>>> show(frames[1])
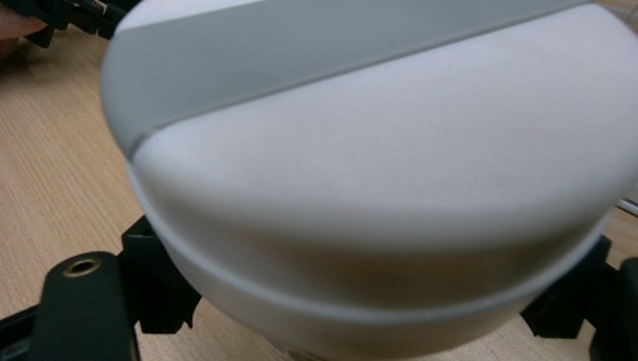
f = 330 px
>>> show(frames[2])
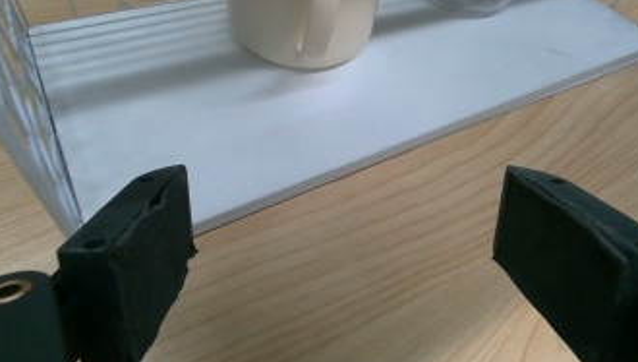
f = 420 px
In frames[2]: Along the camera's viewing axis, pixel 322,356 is 165 millimeters out.
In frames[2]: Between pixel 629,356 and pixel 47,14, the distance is 311 millimeters.
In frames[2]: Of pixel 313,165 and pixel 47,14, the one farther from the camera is pixel 47,14.
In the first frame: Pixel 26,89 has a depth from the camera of 233 millimeters.
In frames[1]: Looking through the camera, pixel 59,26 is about 208 millimeters away.
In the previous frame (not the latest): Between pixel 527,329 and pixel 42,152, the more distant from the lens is pixel 42,152.
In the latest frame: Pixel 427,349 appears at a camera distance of 173 millimeters.
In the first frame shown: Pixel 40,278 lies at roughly 145 millimeters from the camera.
